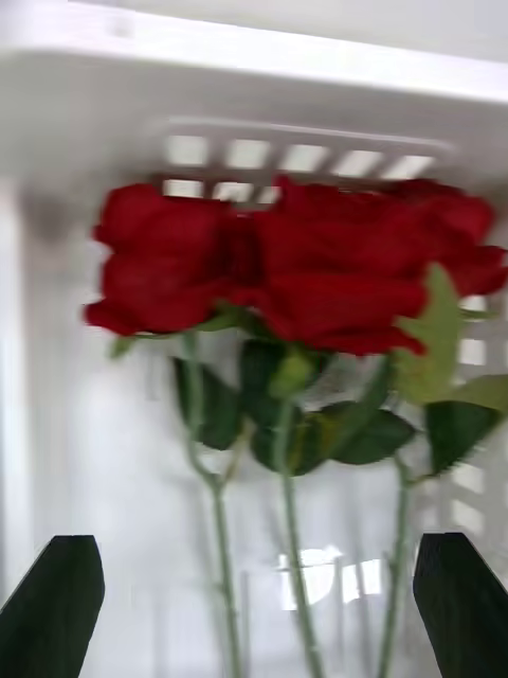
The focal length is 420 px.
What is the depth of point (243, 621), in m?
0.247
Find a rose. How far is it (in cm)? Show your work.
Location: (159, 265)
Opposite edges: (162, 331), (177, 197)
Size in pixels = √((177 - 162)² + (331 - 197)²) = 135 px
True size ≈ 5.8 cm
Distance = focal length · true size / size in pixels = 420 · 5.8 / 135 = 18.0 cm
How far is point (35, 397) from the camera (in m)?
0.206
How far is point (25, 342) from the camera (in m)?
0.193
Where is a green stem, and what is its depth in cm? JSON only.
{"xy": [316, 660], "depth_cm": 25.3}
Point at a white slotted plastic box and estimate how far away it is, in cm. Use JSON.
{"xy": [78, 104], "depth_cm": 13.7}
